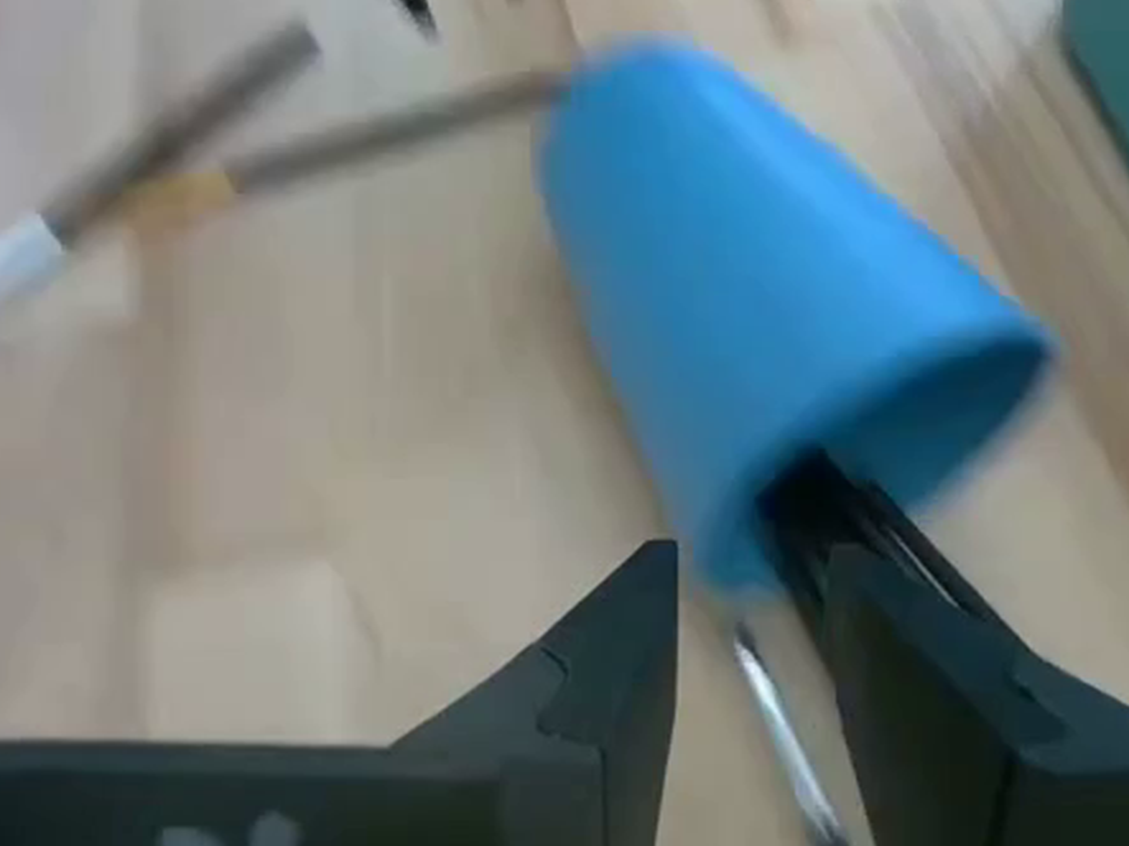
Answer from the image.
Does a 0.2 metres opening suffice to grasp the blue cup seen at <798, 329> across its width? yes
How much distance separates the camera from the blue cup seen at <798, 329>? 0.140 metres
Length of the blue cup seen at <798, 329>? 0.122 metres
